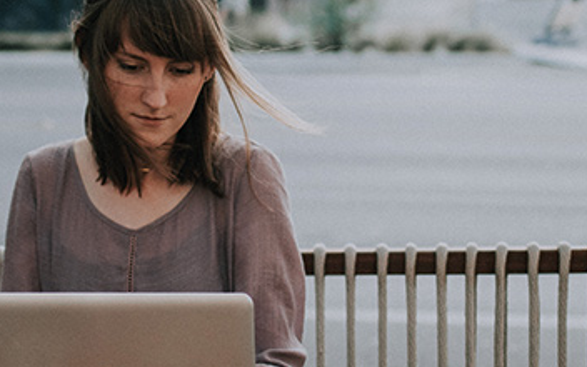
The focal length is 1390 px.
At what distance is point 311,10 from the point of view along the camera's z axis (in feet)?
67.0

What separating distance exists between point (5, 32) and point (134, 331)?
1956 cm

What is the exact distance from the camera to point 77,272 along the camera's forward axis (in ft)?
8.92

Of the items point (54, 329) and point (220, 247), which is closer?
point (54, 329)

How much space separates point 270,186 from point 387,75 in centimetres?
1466

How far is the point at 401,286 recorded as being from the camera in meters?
8.34

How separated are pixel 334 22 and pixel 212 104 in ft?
56.1

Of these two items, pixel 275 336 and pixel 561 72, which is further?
pixel 561 72

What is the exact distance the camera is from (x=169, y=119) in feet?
8.66

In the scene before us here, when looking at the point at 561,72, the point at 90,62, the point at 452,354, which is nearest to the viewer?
the point at 90,62

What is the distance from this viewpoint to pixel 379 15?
22245mm

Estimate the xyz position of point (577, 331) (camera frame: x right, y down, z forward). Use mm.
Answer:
(1377, 715, 6780)

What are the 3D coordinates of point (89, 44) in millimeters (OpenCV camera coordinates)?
(-386, -263, 2615)

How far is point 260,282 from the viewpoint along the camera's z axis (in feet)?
8.79

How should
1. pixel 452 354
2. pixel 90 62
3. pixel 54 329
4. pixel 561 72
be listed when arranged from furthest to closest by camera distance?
pixel 561 72
pixel 452 354
pixel 90 62
pixel 54 329

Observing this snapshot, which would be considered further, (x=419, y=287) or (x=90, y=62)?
(x=419, y=287)

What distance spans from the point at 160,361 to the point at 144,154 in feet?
2.25

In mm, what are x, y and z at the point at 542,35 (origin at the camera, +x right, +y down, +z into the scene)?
(3799, -2251, 21293)

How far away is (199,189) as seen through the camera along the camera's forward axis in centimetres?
276

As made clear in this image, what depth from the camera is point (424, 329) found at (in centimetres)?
689

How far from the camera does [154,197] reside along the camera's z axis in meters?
2.76

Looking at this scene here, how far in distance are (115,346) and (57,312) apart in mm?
104

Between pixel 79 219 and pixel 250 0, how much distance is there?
22660mm
